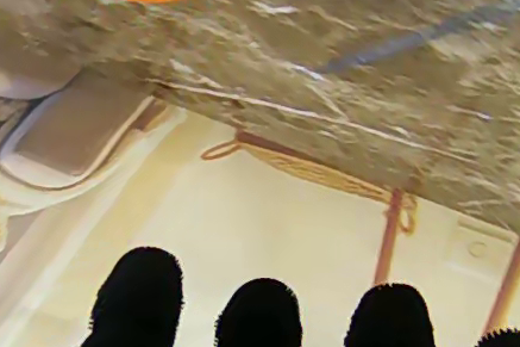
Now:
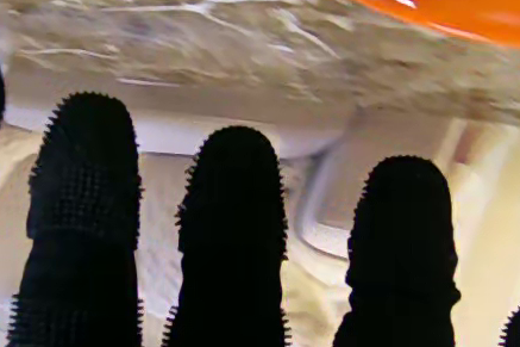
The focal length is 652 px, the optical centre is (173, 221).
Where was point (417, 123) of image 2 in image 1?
[117, 93]
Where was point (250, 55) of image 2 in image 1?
out of view
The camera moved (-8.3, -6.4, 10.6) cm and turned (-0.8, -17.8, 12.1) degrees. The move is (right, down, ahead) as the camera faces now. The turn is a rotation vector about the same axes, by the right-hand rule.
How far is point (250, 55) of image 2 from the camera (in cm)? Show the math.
Match in image 1: out of view, so can't triangulate
Estimated depth ≈ 49.6 cm
